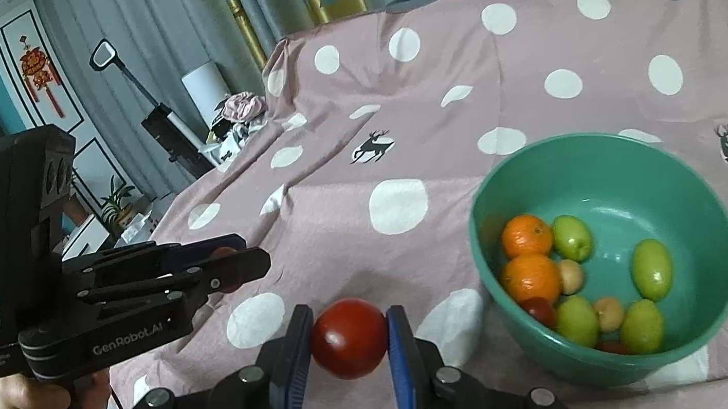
**When a scanner sweeps this picture from top to bottom, does it reach the tomato at x=348, y=339 later than the orange fruit at x=525, y=235?**
yes

**Consider two claims. First: the orange fruit at x=525, y=235 is farther from the lens than the tomato at x=348, y=339. Second: the tomato at x=348, y=339 is farther from the lens than the orange fruit at x=525, y=235. Which one is correct, the first claim or the second claim?**
the first claim

**From the camera's view, the tomato at x=348, y=339 is not on which side of the orange fruit at x=525, y=235: right or left?**
right

**Rotate the picture 270 degrees clockwise. Does the orange fruit at x=525, y=235 end up above or below the tomato at x=348, y=339?**
above

**Rotating the picture 90 degrees counterclockwise, which would sit farther left, the tomato at x=348, y=339 or the orange fruit at x=525, y=235?**
the orange fruit

